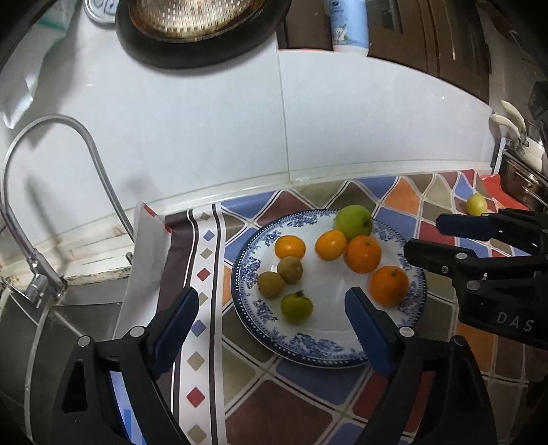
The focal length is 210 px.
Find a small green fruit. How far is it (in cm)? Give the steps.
Pixel: (296, 307)
Opposite edges: (284, 318), (307, 297)
Apparent size = √((307 − 284)² + (318 − 297)²) = 31 px
Actual size ≈ 2.8 cm
Depth = focal length × actual size / apparent size = 210 × 2.8 / 31 = 19.0 cm
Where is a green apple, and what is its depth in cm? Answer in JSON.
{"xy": [353, 222], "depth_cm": 23.2}
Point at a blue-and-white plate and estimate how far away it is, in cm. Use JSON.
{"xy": [328, 345], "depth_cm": 15.5}
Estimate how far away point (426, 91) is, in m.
0.24
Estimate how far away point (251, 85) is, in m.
0.22
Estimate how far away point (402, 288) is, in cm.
16.5
